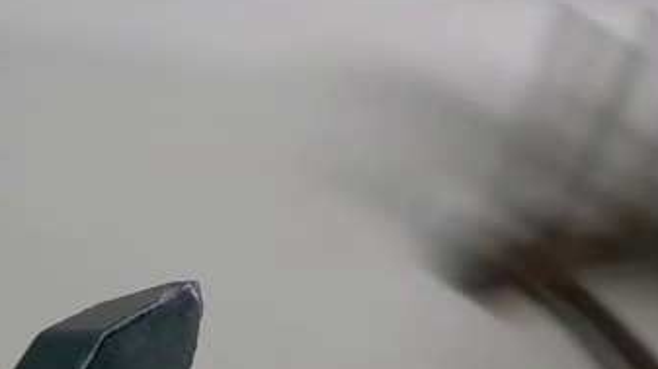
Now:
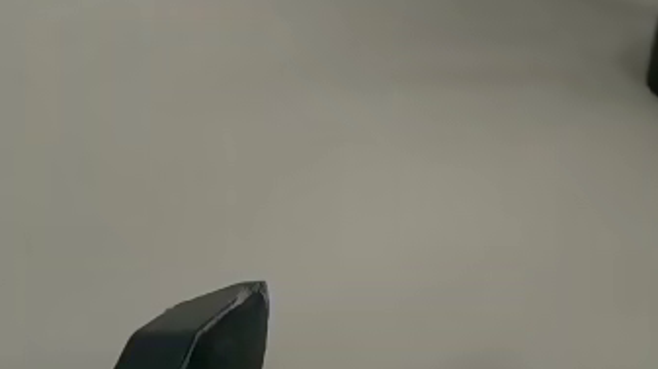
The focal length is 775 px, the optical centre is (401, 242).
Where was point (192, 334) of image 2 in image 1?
on the gripper
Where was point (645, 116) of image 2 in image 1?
[485, 323]
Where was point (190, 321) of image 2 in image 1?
on the gripper
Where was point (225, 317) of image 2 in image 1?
on the gripper
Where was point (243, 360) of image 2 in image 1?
on the gripper
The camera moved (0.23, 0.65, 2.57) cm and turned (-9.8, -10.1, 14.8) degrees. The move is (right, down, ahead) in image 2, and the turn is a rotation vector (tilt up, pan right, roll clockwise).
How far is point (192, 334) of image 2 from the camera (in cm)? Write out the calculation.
Match in image 1: it moves with the camera, so can't triangulate
Depth ≈ 7.7 cm
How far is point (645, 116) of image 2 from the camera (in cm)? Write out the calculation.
Match in image 1: (485, 323)
Lens distortion: small
Without the rotation = (485, 323) rotated by (9.8, 10.1, -14.8) degrees = (628, 149)
Shift in y = 149 - 116 = 33 px
Pixels from centre = 149 - 242 = -93 px
Depth = (focal length * move down - pixels from centre * move ahead) / shift = (775 * 0.65 - (-93) * 2.57) / 33 = (503.75 - (-239.01)) / 33 = 742.76 / 33 = 22.5 cm
